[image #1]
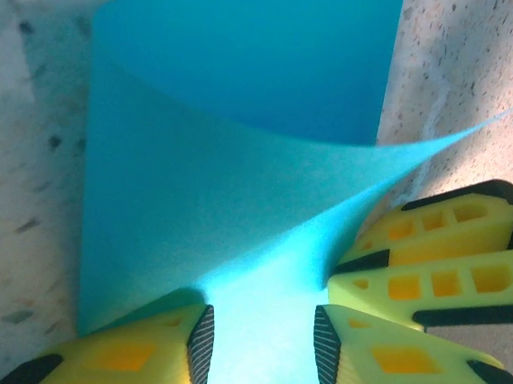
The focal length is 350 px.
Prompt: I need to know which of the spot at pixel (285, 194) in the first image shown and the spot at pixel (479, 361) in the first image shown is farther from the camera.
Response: The spot at pixel (285, 194) in the first image shown, it's more distant.

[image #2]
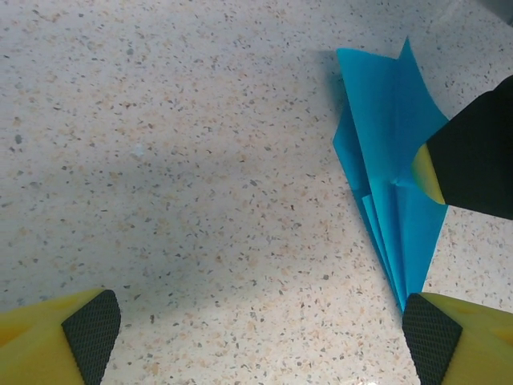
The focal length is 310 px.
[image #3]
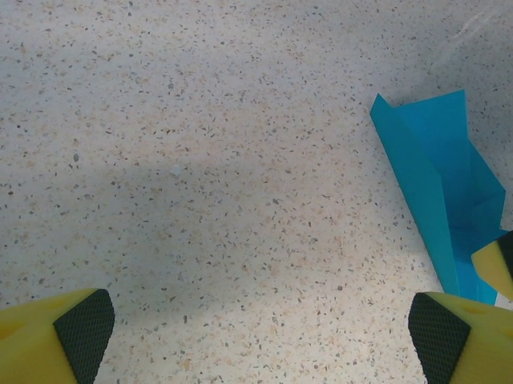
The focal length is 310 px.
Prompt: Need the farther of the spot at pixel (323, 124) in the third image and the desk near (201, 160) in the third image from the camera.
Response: The spot at pixel (323, 124) in the third image, by depth.

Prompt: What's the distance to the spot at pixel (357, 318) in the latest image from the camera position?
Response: Looks like 0.210 meters.

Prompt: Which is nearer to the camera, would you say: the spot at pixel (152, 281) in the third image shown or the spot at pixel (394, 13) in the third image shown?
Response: the spot at pixel (152, 281) in the third image shown

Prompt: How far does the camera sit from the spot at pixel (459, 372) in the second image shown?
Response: 0.068 meters from the camera.

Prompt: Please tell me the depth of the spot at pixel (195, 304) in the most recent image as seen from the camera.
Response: I'd say 0.190 meters.

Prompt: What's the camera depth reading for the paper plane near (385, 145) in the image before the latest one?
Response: About 0.226 meters from the camera.

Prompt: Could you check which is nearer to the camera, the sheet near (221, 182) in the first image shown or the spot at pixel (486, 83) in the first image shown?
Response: The sheet near (221, 182) in the first image shown, by the look of it.

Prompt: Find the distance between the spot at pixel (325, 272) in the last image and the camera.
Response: I'd say 0.216 meters.

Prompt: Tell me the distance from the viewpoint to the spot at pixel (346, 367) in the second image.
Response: The spot at pixel (346, 367) in the second image sits about 0.184 meters away.

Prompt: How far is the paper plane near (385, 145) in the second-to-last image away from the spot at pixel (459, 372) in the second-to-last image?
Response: About 0.180 meters apart.

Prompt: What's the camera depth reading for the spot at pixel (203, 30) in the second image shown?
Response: About 0.220 meters.

